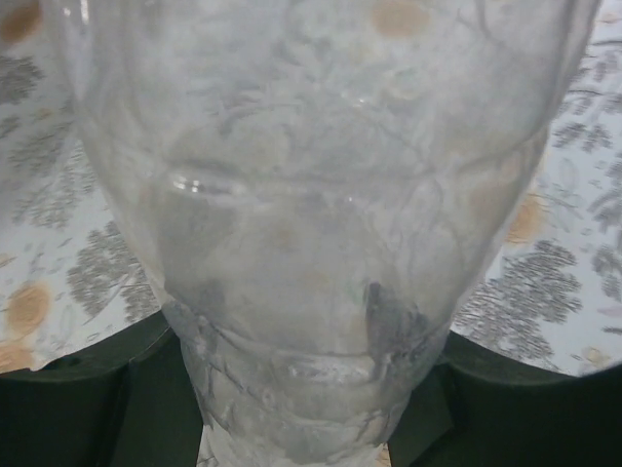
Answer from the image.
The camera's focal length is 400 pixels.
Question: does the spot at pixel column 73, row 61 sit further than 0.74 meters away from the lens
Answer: no

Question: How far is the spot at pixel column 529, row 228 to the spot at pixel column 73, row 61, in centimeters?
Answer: approximately 34.3 centimeters

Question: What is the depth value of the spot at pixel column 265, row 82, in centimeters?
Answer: approximately 26.7 centimeters

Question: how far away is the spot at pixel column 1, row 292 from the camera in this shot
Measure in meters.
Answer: approximately 0.255 meters

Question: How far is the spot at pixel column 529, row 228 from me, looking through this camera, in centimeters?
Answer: approximately 24.9 centimeters

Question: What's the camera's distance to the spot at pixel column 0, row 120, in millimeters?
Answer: approximately 302 millimeters

